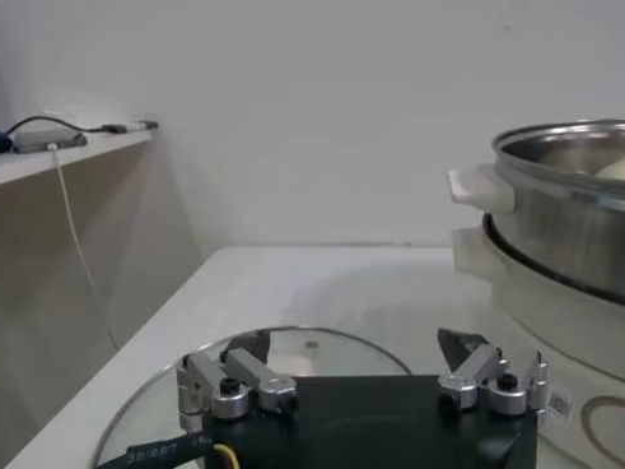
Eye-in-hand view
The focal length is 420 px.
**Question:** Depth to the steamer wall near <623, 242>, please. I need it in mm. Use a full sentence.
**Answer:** Relative to the camera, the steamer wall near <623, 242> sits at a depth of 226 mm.

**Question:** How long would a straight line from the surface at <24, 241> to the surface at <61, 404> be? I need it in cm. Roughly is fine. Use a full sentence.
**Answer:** Going straight from the surface at <24, 241> to the surface at <61, 404> covers 41 cm.

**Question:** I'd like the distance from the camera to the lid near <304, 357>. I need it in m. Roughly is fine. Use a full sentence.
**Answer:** In this image, the depth of the lid near <304, 357> is roughly 0.42 m.

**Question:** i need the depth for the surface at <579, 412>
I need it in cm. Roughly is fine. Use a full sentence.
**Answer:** Along the camera's viewing axis, the surface at <579, 412> is 28 cm out.

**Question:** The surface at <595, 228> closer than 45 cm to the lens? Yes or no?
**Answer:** Yes

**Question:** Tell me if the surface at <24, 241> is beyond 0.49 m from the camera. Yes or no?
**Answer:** Yes

